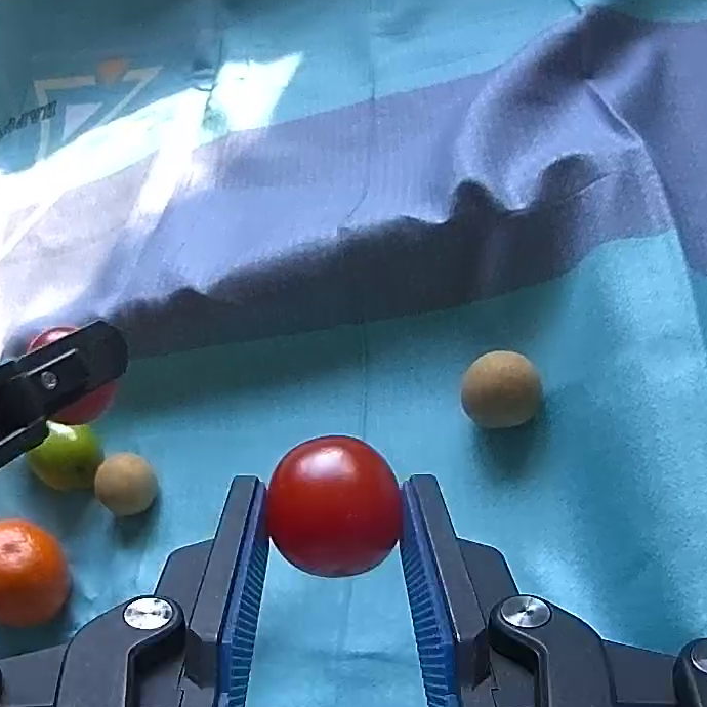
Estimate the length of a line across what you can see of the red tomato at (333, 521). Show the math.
Physical size ~ 2.7 cm
Edge pixels: (333, 437), (333, 576)
Size in pixels = 576 - 437 = 139 px
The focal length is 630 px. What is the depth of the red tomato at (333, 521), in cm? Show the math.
Depth = focal length * physical size / size in pixels = 630 * 2.7 / 139 = 12.2 cm
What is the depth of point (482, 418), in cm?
20.3
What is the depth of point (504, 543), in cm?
18.8
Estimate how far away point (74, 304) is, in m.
0.30
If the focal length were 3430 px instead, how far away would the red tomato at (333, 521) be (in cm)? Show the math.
Depth = focal length * physical size / size in pixels = 3430 * 2.7 / 139 = 66.6 cm
